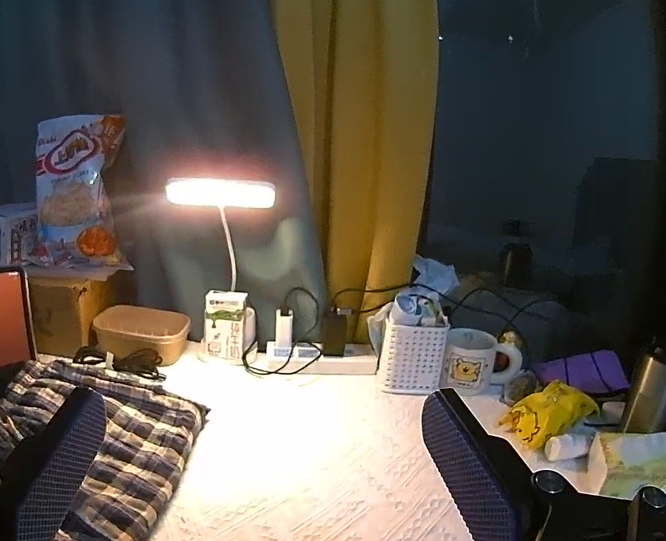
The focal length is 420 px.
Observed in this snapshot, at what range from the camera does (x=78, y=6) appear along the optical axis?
0.578 meters

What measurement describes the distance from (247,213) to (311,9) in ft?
1.116

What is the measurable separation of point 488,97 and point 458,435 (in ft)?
2.831

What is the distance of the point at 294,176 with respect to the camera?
0.608 m

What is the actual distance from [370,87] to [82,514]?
658 millimetres

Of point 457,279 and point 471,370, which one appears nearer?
point 471,370

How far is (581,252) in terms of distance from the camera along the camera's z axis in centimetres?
87.0

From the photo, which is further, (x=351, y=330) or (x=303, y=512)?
(x=351, y=330)

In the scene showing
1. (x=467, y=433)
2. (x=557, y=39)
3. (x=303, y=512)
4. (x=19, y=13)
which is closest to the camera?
(x=467, y=433)

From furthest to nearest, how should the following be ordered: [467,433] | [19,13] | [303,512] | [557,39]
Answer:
[557,39] > [19,13] > [303,512] > [467,433]

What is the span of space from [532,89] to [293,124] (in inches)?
22.81

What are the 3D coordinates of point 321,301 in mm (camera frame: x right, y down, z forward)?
(-20, 52, 700)

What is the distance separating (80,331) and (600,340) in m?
1.027

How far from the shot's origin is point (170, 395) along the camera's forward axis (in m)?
0.480

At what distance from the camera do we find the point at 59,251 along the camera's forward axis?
24.57 inches

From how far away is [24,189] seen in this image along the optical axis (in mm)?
666

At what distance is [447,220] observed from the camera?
0.838 metres

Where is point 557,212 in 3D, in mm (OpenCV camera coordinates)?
(512, -130, 852)

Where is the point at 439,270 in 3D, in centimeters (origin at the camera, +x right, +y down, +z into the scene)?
(18.6, 0.0, 71.6)

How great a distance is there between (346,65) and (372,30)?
72 mm

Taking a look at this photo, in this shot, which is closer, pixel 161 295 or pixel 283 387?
pixel 283 387

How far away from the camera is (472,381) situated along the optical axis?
62.7 cm

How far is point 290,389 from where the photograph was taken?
62.0cm
